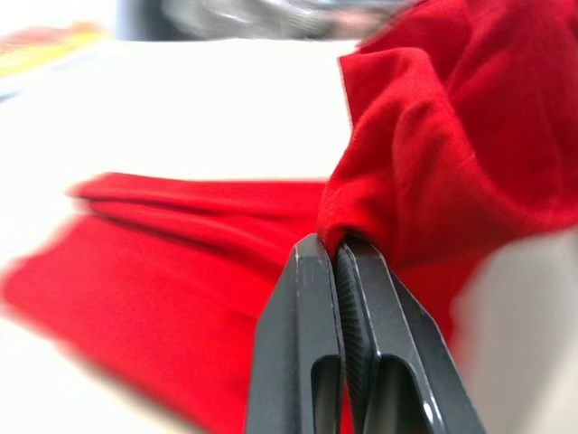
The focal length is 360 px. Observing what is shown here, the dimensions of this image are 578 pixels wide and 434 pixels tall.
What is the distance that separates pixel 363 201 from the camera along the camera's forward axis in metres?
0.08

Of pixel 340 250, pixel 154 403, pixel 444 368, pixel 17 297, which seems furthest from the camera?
pixel 17 297

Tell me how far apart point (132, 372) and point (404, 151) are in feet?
0.51

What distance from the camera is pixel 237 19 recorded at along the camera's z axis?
857mm

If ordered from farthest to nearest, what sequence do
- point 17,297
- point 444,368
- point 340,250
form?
point 17,297 > point 340,250 > point 444,368

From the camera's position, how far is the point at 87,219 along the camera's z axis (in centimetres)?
24.5

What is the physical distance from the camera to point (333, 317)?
0.06m

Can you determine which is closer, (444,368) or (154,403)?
(444,368)

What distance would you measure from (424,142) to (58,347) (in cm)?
20.9

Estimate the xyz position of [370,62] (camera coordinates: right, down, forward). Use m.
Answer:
(0.023, -0.044, 0.101)

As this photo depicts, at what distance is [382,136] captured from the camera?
0.08 m

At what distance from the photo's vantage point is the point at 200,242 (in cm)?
20.9

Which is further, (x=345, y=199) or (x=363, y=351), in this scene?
(x=345, y=199)

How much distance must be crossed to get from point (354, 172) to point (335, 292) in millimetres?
35

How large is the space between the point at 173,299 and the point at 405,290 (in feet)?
0.48

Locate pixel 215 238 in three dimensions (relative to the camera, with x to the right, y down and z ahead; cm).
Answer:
(-4.3, 1.3, 20.5)

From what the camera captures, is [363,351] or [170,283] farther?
[170,283]

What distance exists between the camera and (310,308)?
6.4cm

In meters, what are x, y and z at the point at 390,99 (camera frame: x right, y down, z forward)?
(0.023, -0.027, 0.081)

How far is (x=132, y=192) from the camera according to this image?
0.810ft

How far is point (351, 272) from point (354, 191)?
0.02m

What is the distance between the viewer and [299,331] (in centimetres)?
6.0

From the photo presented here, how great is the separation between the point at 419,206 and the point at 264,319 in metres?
0.04
